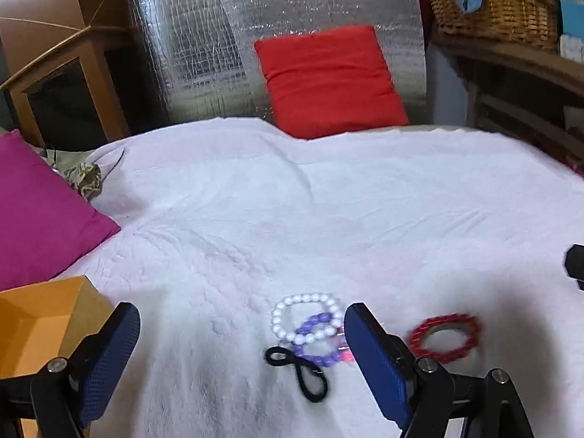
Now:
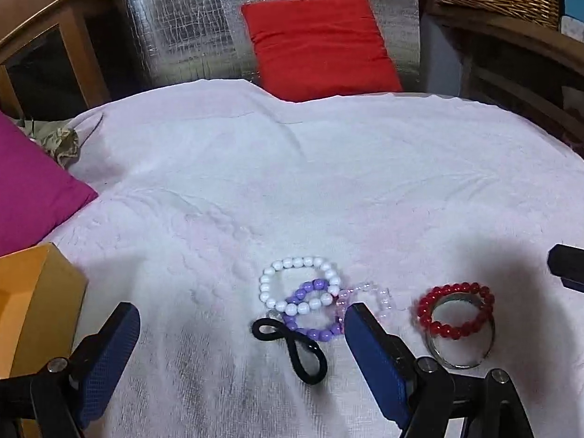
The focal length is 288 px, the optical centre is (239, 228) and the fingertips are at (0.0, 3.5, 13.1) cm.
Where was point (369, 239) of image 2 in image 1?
[368, 277]
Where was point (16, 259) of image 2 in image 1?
[47, 288]
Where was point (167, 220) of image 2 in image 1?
[188, 257]
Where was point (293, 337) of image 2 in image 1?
[300, 363]
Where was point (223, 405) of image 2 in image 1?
[238, 419]
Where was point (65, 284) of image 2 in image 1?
[96, 313]
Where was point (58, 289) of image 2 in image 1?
[89, 318]
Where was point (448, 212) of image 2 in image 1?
[442, 249]
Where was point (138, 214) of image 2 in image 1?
[160, 249]
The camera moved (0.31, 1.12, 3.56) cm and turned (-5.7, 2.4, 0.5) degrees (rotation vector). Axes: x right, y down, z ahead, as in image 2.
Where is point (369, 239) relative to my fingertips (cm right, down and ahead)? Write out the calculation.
Same point in image 1: (368, 277)
Lens distortion: too large to triangulate
Depth by eye ≈ 24.3 cm
Right of the camera ≈ 11.8 cm
Down from the camera ≈ 1.0 cm
Offset = (right, down, depth) - fingertips = (11.8, 1.0, 24.3) - (0.0, 3.5, 13.1) = (11.8, -2.5, 11.2) cm
Between the fingers? no
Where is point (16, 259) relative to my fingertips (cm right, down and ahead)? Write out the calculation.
Same point in image 1: (47, 288)
Lens distortion: too large to triangulate
Depth by eye ≈ 24.2 cm
Right of the camera ≈ -24.2 cm
Down from the camera ≈ 3.4 cm
Offset = (right, down, depth) - fingertips = (-24.2, 3.4, 24.2) - (0.0, 3.5, 13.1) = (-24.2, -0.1, 11.1) cm
Between the fingers? no
